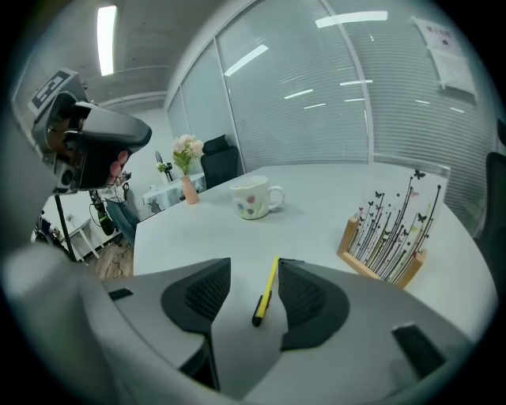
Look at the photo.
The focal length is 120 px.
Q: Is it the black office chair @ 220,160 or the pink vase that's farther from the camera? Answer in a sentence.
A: The farther one is the black office chair.
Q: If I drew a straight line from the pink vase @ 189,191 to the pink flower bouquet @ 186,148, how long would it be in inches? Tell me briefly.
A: 7.5 inches or so.
